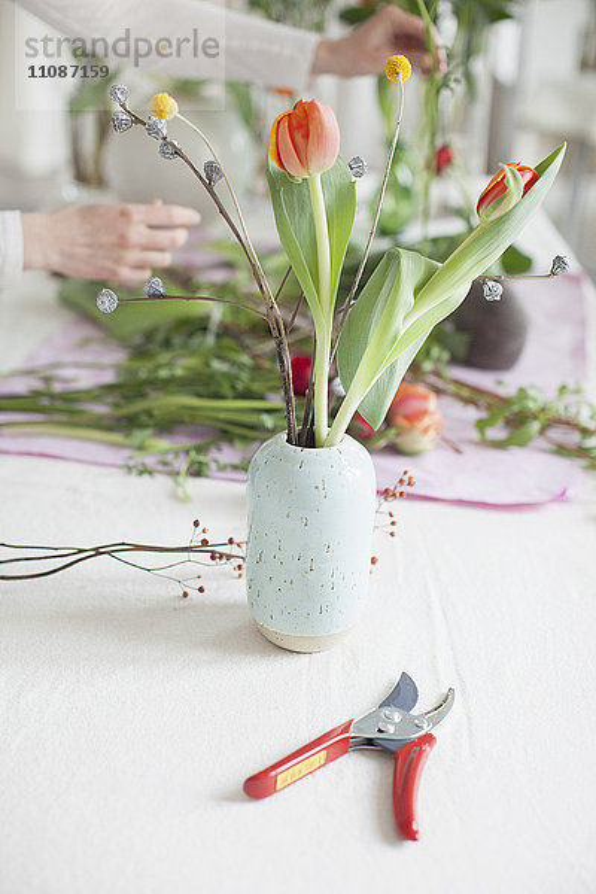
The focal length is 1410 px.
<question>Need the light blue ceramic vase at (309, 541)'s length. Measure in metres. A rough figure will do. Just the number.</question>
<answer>0.13</answer>
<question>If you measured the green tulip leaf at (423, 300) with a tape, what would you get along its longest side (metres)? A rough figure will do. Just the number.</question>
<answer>0.24</answer>
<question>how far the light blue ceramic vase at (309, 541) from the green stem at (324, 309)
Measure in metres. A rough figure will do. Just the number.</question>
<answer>0.15</answer>
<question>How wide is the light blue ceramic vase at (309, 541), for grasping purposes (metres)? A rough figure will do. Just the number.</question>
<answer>0.08</answer>
